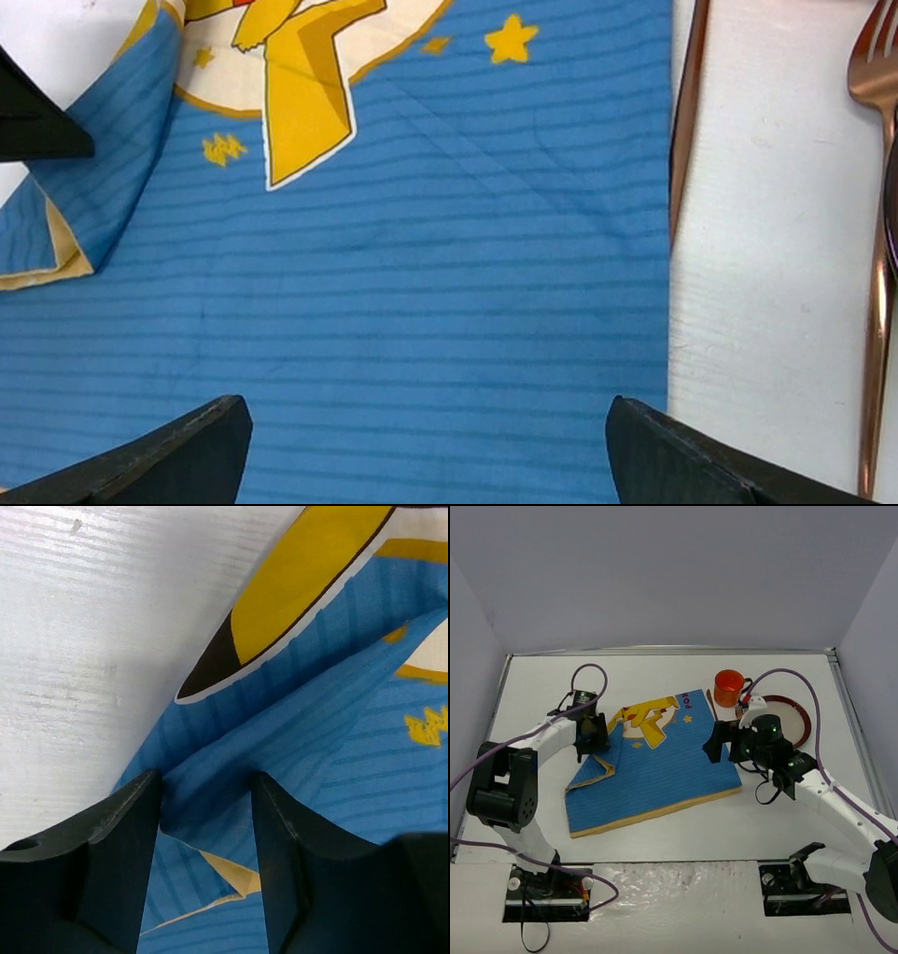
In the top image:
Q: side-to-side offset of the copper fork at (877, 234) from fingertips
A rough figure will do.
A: Measured left/right from the fingertips, the copper fork at (877, 234) sits 18 centimetres right.
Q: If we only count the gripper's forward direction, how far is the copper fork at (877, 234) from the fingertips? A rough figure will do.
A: Along the tool axis, the copper fork at (877, 234) sits beyond the tool tip by 10 centimetres.
